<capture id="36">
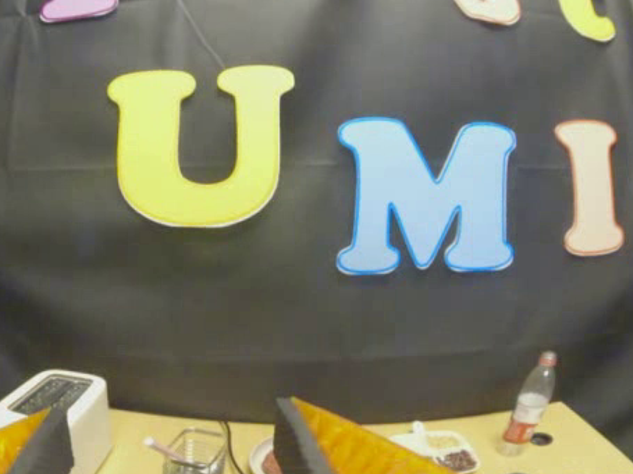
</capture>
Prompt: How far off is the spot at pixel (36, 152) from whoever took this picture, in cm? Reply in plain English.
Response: I'd estimate 77.9 centimeters.

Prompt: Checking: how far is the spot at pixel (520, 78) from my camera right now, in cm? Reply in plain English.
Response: Depth: 90.9 centimeters.

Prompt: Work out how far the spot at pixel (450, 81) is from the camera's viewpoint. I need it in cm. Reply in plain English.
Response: Estimated at 89.3 centimeters.

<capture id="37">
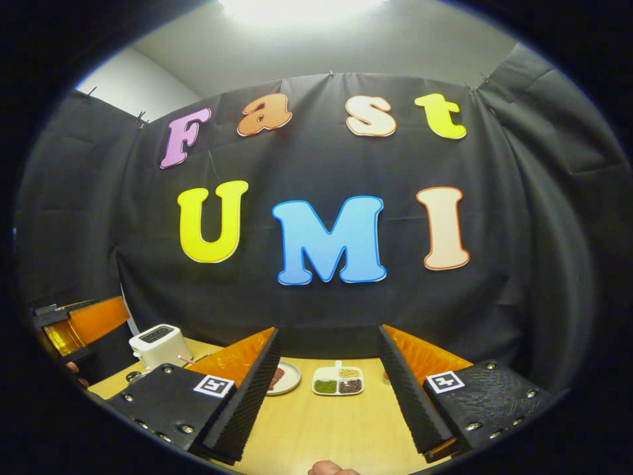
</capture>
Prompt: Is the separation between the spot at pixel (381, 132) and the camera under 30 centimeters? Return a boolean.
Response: false

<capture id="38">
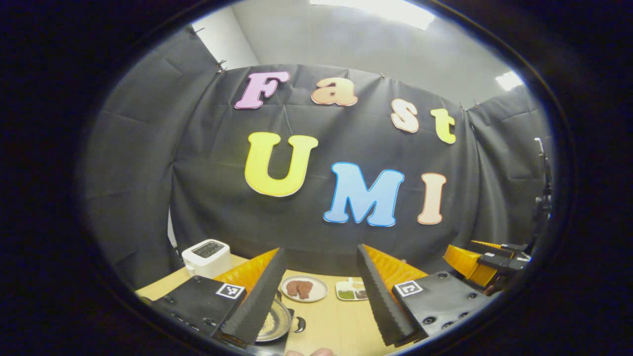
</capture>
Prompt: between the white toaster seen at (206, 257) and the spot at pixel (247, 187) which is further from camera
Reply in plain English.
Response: My answer is the spot at pixel (247, 187).

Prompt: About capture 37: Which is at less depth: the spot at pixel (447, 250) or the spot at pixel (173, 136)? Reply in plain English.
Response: The spot at pixel (447, 250) is in front.

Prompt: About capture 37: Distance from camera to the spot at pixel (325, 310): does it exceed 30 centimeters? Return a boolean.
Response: true

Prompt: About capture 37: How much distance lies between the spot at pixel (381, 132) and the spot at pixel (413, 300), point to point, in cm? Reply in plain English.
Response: 65.5 centimeters

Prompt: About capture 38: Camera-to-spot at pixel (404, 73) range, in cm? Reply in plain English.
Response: 110.3 centimeters, roughly.

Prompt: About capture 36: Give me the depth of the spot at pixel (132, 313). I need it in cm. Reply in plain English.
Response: The camera is 83.0 centimeters from the spot at pixel (132, 313).

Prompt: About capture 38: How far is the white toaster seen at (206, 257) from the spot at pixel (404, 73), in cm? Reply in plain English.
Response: I get 224.7 centimeters.

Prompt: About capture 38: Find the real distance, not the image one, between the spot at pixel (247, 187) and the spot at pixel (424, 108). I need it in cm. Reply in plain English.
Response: About 126.3 centimeters.

